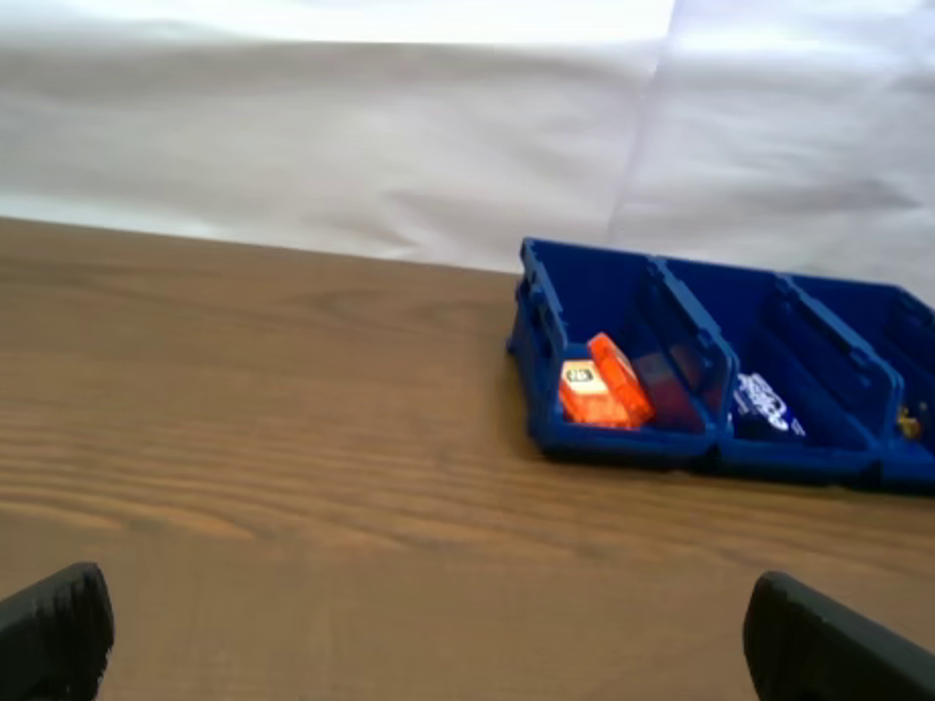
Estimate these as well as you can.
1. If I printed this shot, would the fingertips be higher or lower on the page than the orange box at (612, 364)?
lower
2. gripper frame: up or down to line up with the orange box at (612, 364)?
down
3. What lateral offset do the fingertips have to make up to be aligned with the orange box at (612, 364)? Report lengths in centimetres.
right 11.1 centimetres
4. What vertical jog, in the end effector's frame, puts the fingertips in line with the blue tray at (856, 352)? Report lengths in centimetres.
down 9.5 centimetres
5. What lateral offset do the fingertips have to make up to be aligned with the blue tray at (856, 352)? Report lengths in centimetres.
right 24.8 centimetres
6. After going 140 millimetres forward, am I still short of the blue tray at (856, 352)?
yes
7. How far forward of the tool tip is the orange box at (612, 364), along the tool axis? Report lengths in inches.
approx. 13.1 inches
